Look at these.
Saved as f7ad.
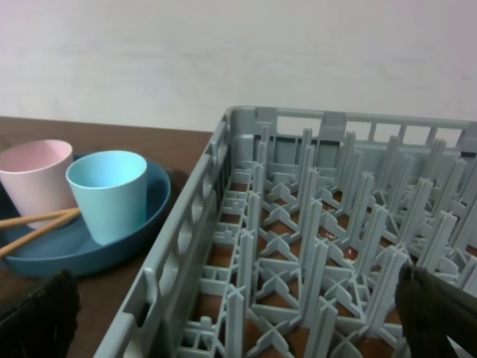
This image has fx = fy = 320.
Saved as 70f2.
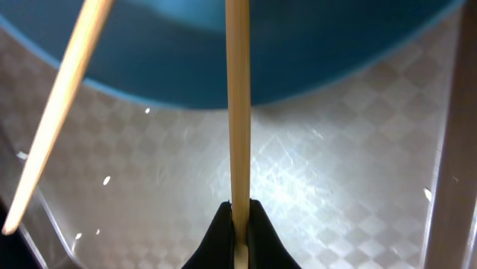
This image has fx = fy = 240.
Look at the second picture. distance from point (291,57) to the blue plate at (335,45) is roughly 15mm
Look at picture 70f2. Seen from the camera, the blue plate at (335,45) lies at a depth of 80mm.
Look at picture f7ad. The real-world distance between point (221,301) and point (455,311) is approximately 238mm.
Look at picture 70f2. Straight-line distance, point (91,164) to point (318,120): 153mm.
